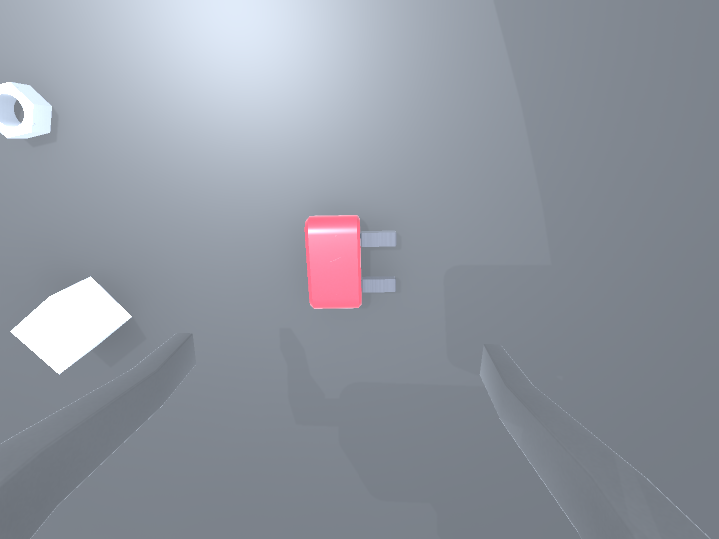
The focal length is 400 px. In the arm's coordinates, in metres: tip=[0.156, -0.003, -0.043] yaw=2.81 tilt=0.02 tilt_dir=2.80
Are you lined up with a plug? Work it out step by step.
Plug: pixel (342, 261)
Spot straight below the gripper: (344, 296)
Error right in the image ≈ -0.001 m
Error up in the image ≈ 0.016 m
Image right, in the arm's axes = (cos(yaw), sin(yaw)) = (cos(2.81), sin(2.81)) = (-0.946, 0.326)
Image up, in the arm's axes = (-sin(yaw), cos(yaw)) = (-0.326, -0.946)
Move = error right * image right + error up * image up = -0.001 * (-0.946, 0.326) + 0.016 * (-0.326, -0.946) = (-0.004, -0.015) m
Target = tip + move = (0.156, -0.003) + (-0.004, -0.015) = (0.152, -0.018) m
Distance to move = sqrt((-0.004)^2 + (-0.015)^2) = 0.016 m
Lined up (within 0.02 m)? 0.016 < 0.02, so yes
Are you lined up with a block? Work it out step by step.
Block: pixel (71, 324)
Spot straight below the gripper: (344, 296)
Error right in the image ≈ -0.118 m
Error up in the image ≈ -0.012 m
Image right, in the arm's axes = (cos(yaw), sin(yaw)) = (cos(2.81), sin(2.81)) = (-0.946, 0.326)
Image up, in the arm's axes = (-sin(yaw), cos(yaw)) = (-0.326, -0.946)
Move = error right * image right + error up * image up = -0.118 * (-0.946, 0.326) + (-0.012) * (-0.326, -0.946) = (0.116, -0.027) m
Target = tip + move = (0.156, -0.003) + (0.116, -0.027) = (0.272, -0.030) m
Distance to move = sqrt(0.116^2 + (-0.027)^2) = 0.119 m
Lined up (within 0.02 m)? 0.119 >= 0.02, so no
